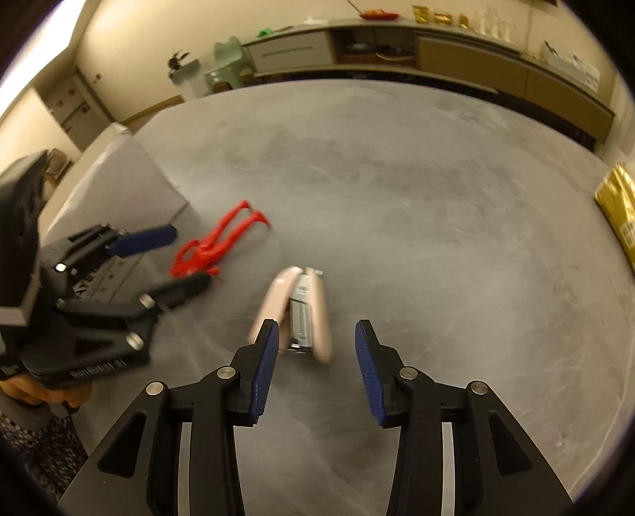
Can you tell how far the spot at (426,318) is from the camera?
128 mm
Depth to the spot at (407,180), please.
186 mm
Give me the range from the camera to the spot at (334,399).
127 mm
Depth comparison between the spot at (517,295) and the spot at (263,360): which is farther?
The spot at (517,295)
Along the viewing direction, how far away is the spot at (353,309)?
146 mm
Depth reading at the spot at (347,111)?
257 mm
